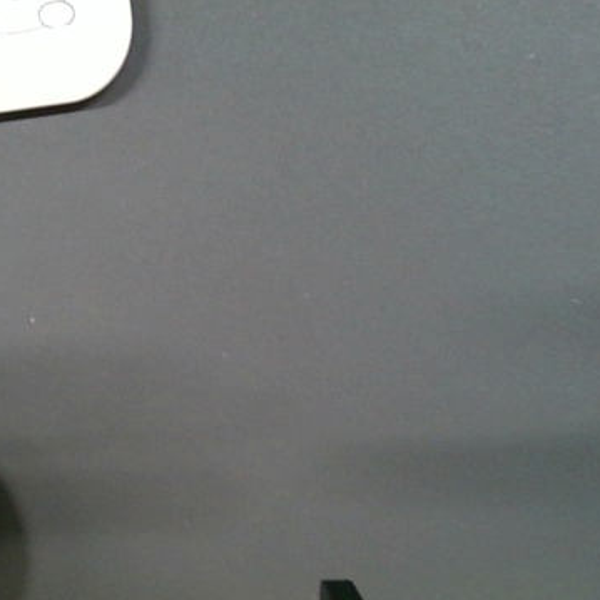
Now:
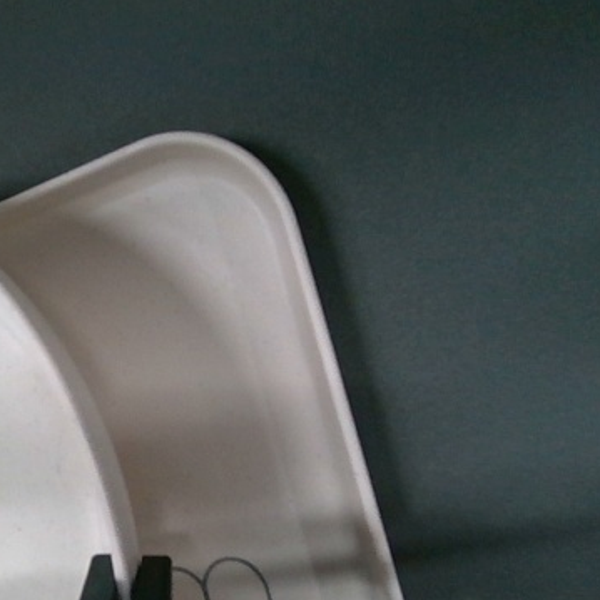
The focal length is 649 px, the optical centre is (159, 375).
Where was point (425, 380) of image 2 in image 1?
out of view
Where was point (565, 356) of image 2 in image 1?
out of view
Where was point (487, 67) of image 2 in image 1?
out of view
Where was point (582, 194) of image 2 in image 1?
out of view
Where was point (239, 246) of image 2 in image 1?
out of view
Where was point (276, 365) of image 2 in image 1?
out of view
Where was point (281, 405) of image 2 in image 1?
out of view
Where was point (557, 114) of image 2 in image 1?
out of view
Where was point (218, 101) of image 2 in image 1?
out of view
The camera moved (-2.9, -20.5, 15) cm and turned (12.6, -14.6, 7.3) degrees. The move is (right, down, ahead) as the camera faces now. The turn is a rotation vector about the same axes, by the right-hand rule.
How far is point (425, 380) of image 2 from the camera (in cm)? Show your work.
In image 1: out of view, so can't triangulate
Depth by eye ~ 17.4 cm
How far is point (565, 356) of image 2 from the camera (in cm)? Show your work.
In image 1: out of view, so can't triangulate
Depth by eye ~ 16.1 cm
